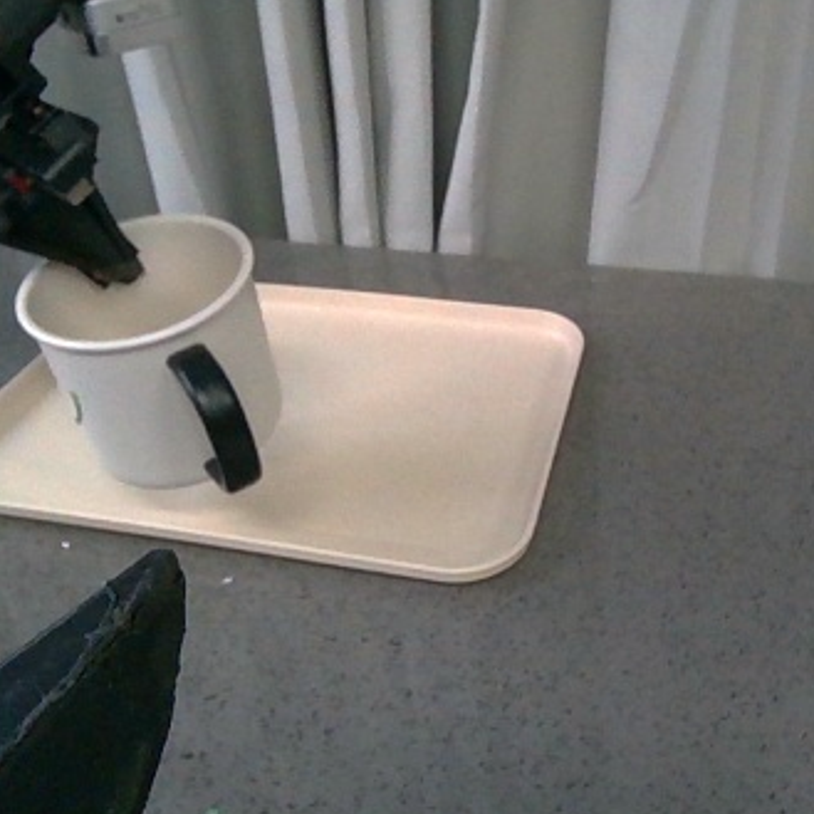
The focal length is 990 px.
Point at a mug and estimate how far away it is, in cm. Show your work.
Position in the image: (162, 364)
Opposite edges: (58, 381), (266, 339)
Size in pixels = √((266 - 58)² + (381 - 339)²) = 212 px
Actual size ≈ 8.9 cm
Distance from the camera = focal length × actual size / size in pixels = 990 × 8.9 / 212 = 41.6 cm
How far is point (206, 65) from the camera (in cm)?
68.7
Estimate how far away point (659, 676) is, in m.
0.386
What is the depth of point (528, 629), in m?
0.408
